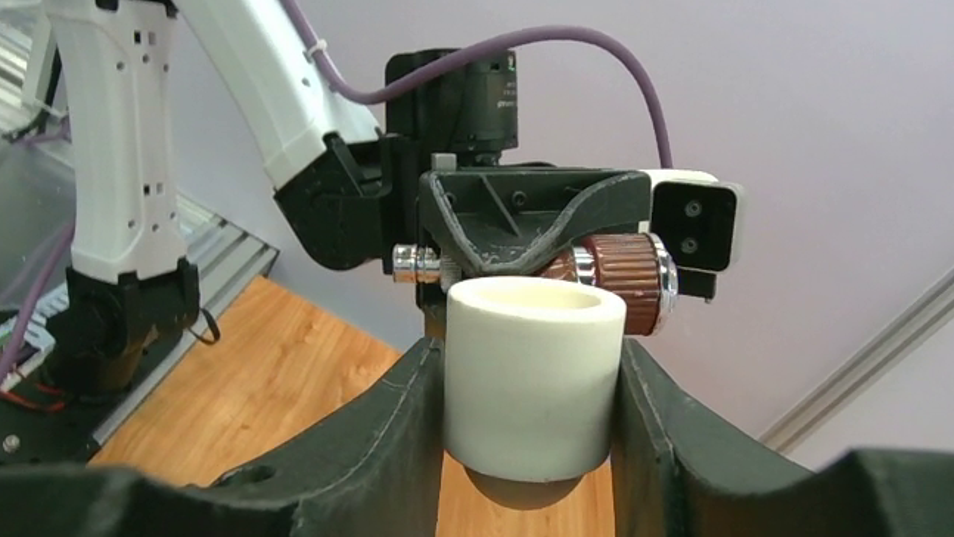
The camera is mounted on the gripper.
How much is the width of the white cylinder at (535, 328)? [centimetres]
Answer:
3.1
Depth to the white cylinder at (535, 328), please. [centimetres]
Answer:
10.5
